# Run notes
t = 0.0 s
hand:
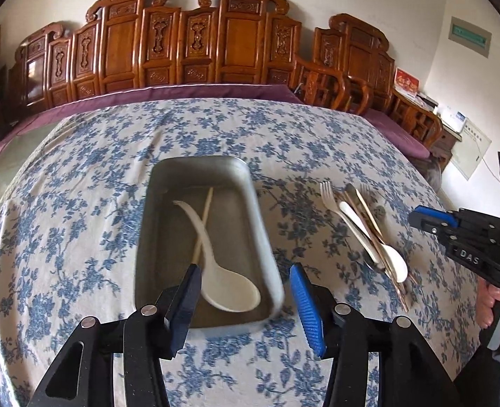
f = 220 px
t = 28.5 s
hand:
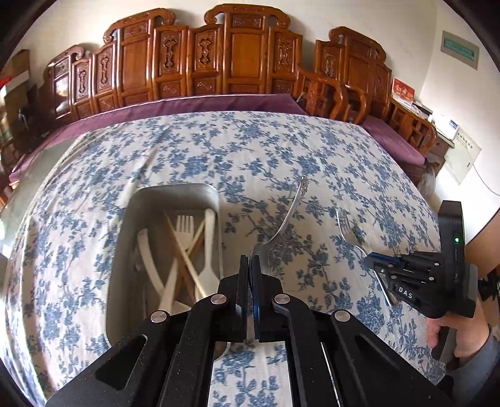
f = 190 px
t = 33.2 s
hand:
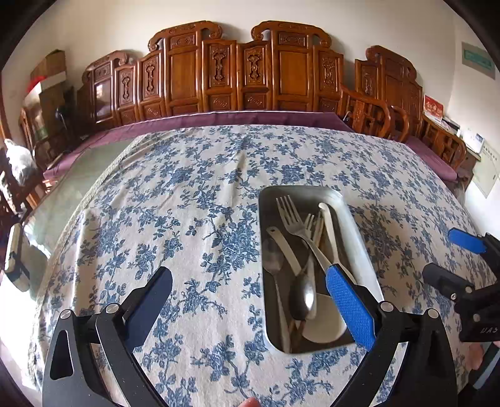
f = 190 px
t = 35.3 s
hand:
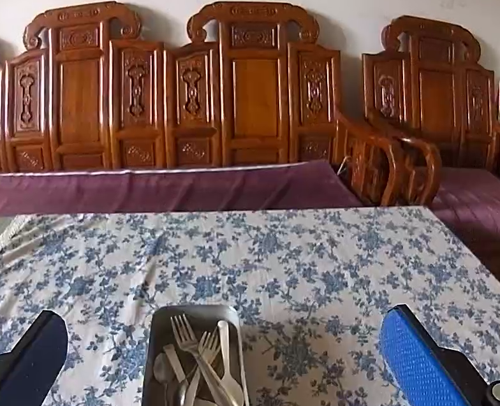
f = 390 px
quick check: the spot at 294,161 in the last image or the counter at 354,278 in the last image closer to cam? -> The counter at 354,278 in the last image.
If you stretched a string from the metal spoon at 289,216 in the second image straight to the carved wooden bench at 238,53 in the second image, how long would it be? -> About 1.119 meters.
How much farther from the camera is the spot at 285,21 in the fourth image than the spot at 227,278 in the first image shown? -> 1.223 meters.
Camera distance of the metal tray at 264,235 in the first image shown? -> About 0.202 meters.
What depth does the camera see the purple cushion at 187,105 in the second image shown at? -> About 0.846 meters.
